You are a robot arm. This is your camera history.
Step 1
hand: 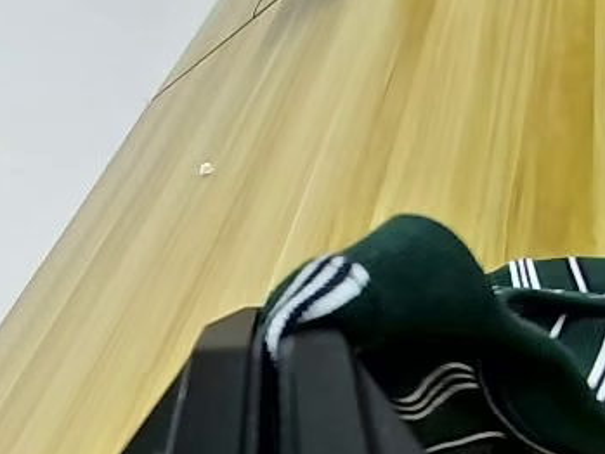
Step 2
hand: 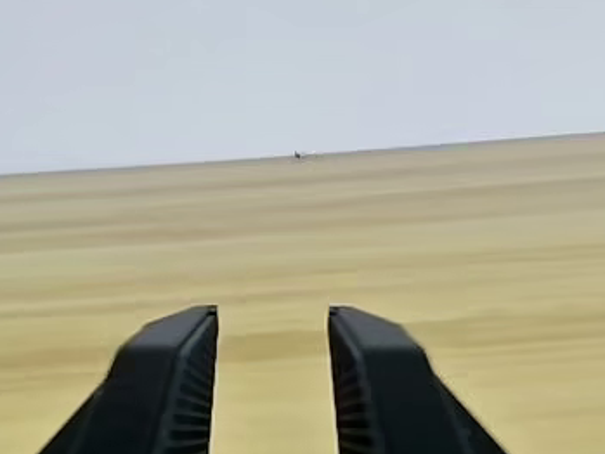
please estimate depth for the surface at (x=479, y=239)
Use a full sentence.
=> The surface at (x=479, y=239) has a depth from the camera of 44.6cm.
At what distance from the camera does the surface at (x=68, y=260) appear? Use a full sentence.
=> The depth of the surface at (x=68, y=260) is 42.1cm.
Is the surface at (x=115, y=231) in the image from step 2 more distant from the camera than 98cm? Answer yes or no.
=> No
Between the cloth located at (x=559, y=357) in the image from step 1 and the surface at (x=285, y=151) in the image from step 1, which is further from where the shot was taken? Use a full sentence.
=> When the surface at (x=285, y=151) in the image from step 1 and the cloth located at (x=559, y=357) in the image from step 1 are compared by camera distance, the farther is the surface at (x=285, y=151) in the image from step 1.
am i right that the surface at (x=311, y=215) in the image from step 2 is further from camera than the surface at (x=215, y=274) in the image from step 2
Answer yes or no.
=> Yes
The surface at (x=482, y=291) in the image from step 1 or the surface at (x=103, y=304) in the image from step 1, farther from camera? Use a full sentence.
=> Of the surface at (x=482, y=291) in the image from step 1 and the surface at (x=103, y=304) in the image from step 1, the more remote from the camera is the surface at (x=103, y=304) in the image from step 1.
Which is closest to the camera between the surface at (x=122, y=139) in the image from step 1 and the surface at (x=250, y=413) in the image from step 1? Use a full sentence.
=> Checking the surface at (x=122, y=139) in the image from step 1 against the surface at (x=250, y=413) in the image from step 1, the one with less depth is the surface at (x=250, y=413) in the image from step 1.
